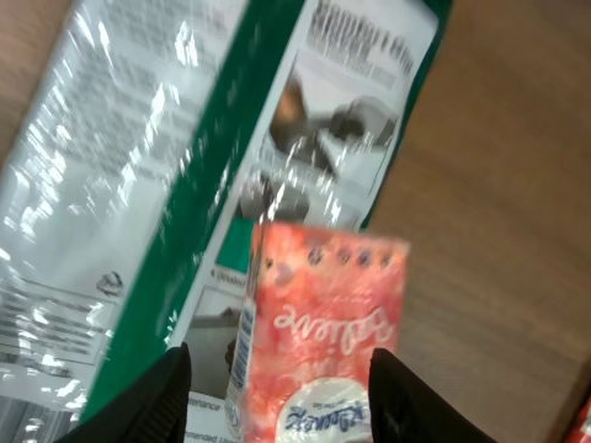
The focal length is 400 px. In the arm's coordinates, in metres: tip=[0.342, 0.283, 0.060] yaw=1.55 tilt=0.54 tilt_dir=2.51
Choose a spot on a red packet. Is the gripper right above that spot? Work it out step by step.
Red packet: pixel (323, 311)
Spot straight below the gripper: (246, 332)
Gap right in the picture ≈ 0.024 m
Gap up in the picture ≈ 0.005 m
Picture right, in the arm's axes = (cos(yaw), sin(yaw)) = (cos(1.55), sin(1.55)) = (0.021, 1.000)
Picture up, in the arm's axes = (-sin(yaw), cos(yaw)) = (-1.000, 0.021)
Move = gap right × picture right + gap up × picture up = 0.024 × (0.021, 1.000) + 0.005 × (-1.000, 0.021) = (-0.004, 0.024) m
New position = tip + move = (0.342, 0.283) + (-0.004, 0.024) = (0.338, 0.307) m
Length of the move = √((-0.004)² + 0.024²) = 0.024 m
Lined up (within 0.02 m)? 0.024 ≥ 0.02, so no
